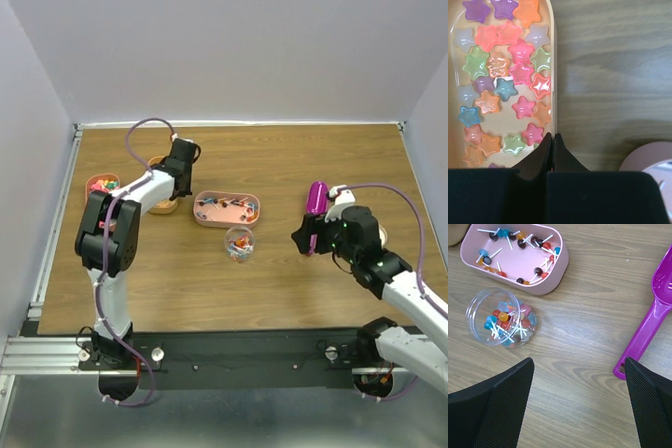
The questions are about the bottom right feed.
the pink tray at (558,273) left/right of gripper: left
fingertips to the pink tray at (558,273) along approach axis: 17.8 centimetres
